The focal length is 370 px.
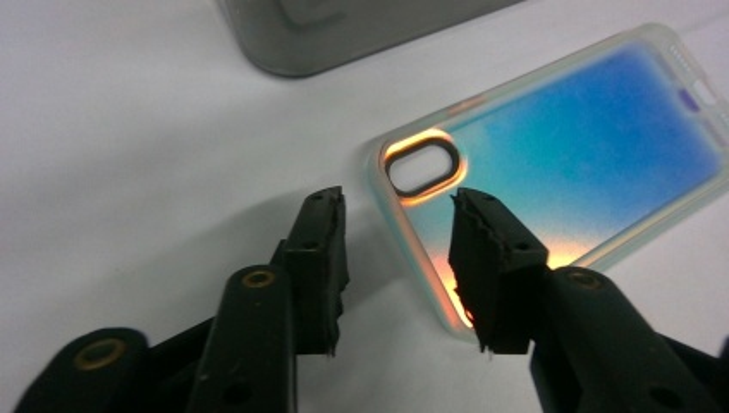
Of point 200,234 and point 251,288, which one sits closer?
point 251,288

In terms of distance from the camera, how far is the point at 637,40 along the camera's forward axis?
0.164 metres

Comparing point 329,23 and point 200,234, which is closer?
point 200,234

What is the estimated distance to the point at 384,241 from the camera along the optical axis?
0.127 meters

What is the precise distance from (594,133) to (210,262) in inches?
5.97

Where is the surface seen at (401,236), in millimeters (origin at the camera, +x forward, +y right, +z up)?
(128, 13, -10)

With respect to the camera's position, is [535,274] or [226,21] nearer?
[535,274]

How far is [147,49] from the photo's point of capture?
0.431 feet

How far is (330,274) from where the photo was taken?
0.080 metres

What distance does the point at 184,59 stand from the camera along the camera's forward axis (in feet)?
0.434

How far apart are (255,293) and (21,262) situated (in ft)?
0.310

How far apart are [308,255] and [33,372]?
0.315ft

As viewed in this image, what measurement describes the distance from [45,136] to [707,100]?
0.257 m

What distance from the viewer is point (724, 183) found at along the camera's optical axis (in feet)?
0.503

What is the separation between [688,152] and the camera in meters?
0.154

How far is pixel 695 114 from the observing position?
6.26 inches

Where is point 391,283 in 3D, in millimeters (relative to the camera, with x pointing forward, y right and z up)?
(125, 9, -25)

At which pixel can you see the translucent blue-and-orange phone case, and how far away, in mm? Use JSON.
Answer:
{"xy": [551, 162], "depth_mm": 143}
